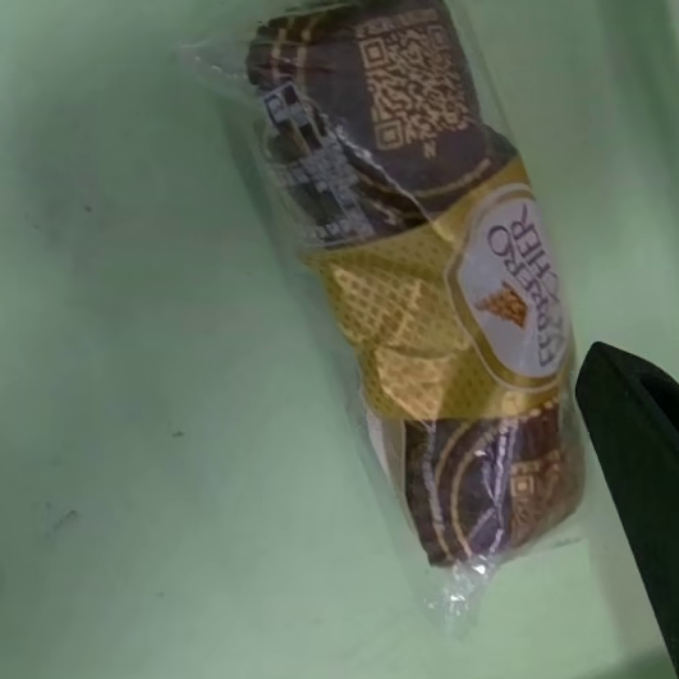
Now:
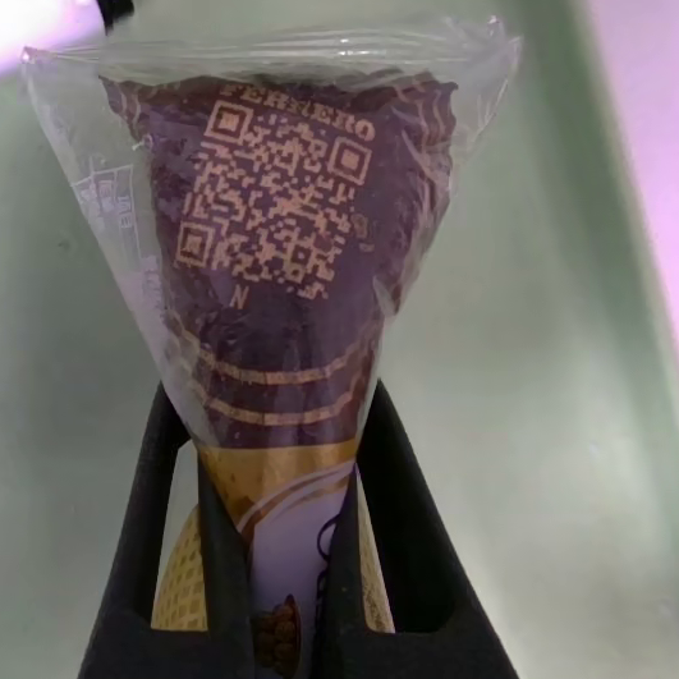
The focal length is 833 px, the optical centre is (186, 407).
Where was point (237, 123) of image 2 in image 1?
moved
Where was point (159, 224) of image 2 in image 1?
moved
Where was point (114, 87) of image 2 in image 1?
moved
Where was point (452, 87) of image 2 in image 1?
moved
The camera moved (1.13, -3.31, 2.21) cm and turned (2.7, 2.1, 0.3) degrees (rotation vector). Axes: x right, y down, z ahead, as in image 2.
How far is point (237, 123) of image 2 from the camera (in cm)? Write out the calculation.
Match in image 1: it moved, so can't triangulate
Depth ≈ 7.5 cm
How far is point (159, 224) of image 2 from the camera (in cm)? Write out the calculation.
Match in image 1: it moved, so can't triangulate
Depth ≈ 7.7 cm
